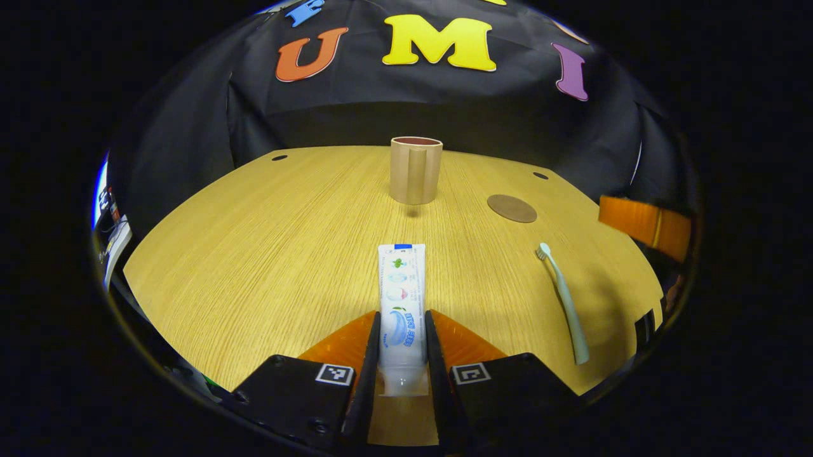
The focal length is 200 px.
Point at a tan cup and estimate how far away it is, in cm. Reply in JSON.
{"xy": [416, 151], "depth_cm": 22.7}
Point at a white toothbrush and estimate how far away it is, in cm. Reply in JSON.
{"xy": [543, 251], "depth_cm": 20.8}
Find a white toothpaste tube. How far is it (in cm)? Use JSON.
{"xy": [402, 258], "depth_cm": 14.8}
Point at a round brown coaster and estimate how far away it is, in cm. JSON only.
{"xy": [509, 207], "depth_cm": 31.1}
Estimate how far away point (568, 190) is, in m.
0.43
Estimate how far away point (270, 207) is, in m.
0.28
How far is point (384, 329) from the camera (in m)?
0.12
